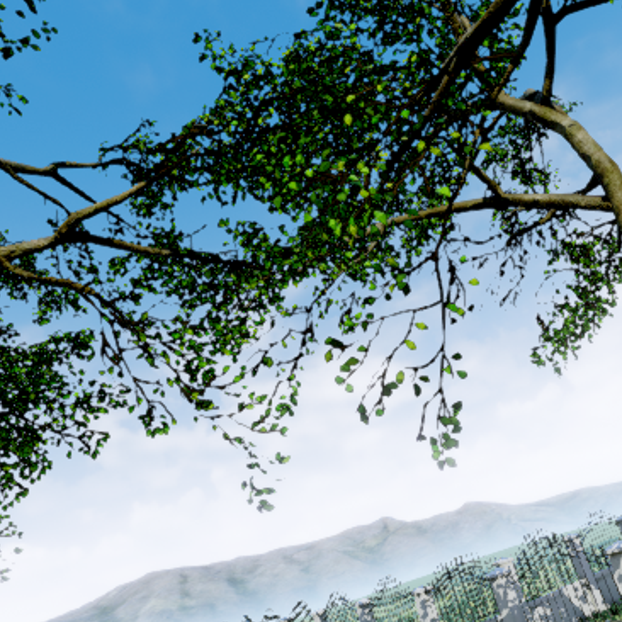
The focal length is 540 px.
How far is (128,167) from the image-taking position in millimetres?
23910

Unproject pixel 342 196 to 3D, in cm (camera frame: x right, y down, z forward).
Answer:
(35, -108, 534)

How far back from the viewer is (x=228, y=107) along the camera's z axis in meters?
13.2

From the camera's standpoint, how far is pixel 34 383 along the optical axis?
1646 cm

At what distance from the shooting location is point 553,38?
63.0ft

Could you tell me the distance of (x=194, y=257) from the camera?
44.3 ft

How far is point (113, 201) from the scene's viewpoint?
43.0 feet

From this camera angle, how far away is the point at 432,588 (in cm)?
1338

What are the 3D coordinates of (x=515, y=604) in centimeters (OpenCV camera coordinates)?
(451, 643, 1100)

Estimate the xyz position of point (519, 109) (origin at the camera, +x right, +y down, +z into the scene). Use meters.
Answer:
(8.07, -7.61, 20.44)

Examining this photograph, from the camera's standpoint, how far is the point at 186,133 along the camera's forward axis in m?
12.9

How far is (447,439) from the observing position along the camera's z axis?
676 cm
